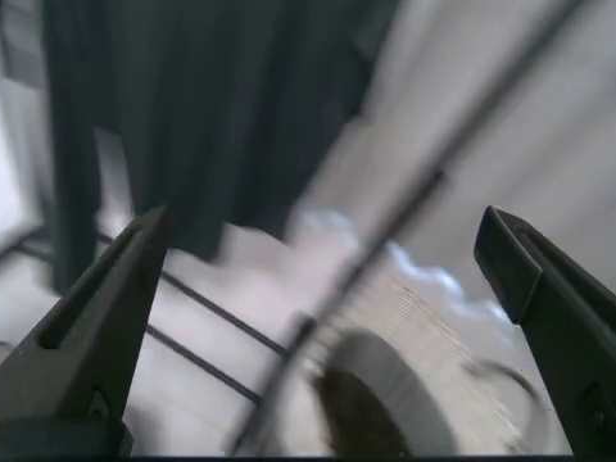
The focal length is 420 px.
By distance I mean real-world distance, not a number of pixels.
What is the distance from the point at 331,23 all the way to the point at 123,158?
332 millimetres

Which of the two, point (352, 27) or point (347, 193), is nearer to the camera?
point (352, 27)

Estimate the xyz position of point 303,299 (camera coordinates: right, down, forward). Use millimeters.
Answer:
(-13, 200, 1206)

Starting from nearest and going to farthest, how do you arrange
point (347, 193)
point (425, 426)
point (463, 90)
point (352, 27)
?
point (352, 27)
point (425, 426)
point (463, 90)
point (347, 193)

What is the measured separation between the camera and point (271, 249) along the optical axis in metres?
1.260

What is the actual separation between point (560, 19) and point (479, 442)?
83.7 centimetres

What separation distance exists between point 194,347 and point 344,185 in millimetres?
663

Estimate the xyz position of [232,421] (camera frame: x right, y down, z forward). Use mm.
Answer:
(-174, 442, 946)

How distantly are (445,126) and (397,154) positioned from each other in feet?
0.500

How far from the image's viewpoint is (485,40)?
3.023ft

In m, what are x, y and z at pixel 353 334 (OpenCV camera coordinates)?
(0.093, 0.211, 0.845)

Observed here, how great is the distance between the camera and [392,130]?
1.128m

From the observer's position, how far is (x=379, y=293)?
2.596 feet

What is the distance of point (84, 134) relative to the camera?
494 mm

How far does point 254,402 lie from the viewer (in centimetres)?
98.7

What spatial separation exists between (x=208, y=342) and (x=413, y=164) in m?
0.743

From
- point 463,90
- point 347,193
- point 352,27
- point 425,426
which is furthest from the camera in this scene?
point 347,193

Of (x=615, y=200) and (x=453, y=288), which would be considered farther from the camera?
(x=453, y=288)

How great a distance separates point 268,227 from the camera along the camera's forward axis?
857 millimetres

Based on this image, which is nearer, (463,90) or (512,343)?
(463,90)

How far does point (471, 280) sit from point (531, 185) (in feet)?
1.361

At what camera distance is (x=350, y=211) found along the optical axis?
1382mm

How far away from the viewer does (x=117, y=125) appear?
0.507m
